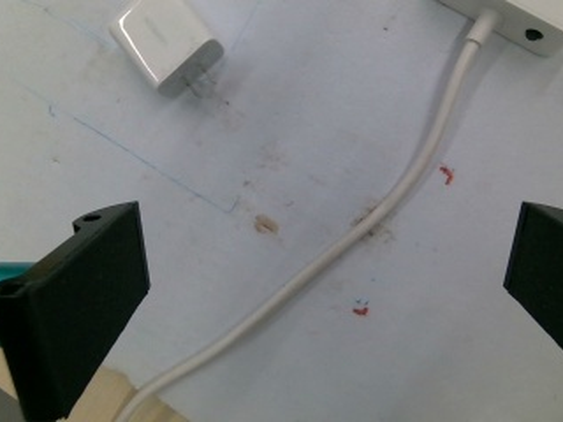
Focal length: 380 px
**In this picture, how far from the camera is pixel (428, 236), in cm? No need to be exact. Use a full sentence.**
Pixel (428, 236) is at a depth of 22 cm.

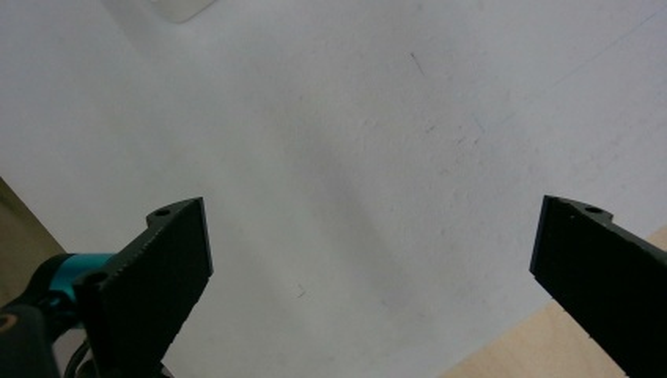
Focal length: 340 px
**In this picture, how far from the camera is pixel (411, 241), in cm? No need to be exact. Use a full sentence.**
Pixel (411, 241) is at a depth of 21 cm.

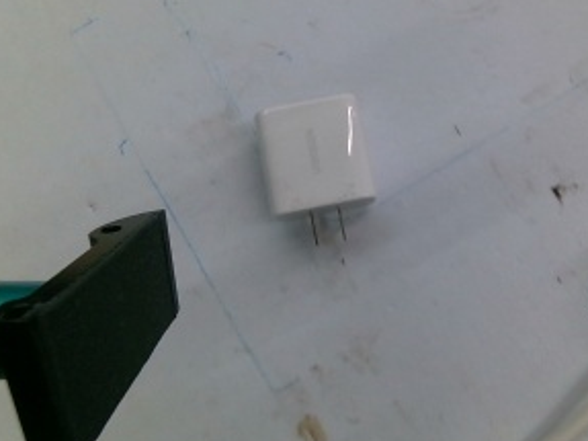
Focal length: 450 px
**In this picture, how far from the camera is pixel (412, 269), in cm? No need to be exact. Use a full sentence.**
Pixel (412, 269) is at a depth of 21 cm.

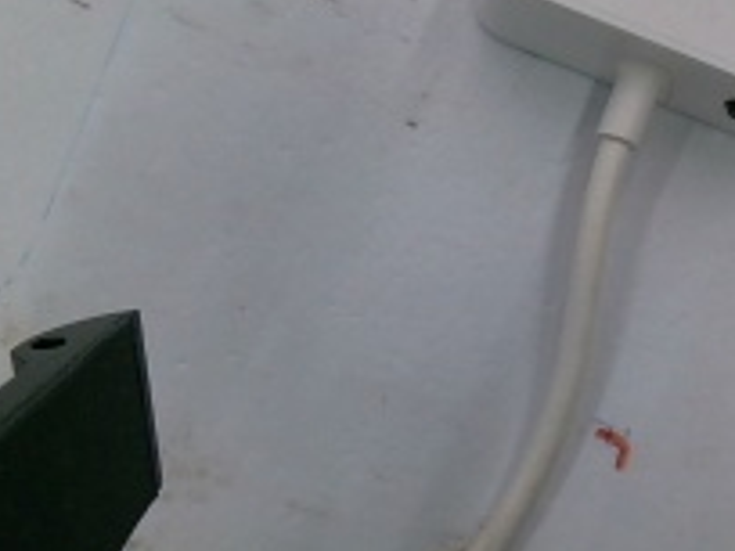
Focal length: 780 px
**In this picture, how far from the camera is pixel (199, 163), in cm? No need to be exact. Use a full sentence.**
Pixel (199, 163) is at a depth of 20 cm.

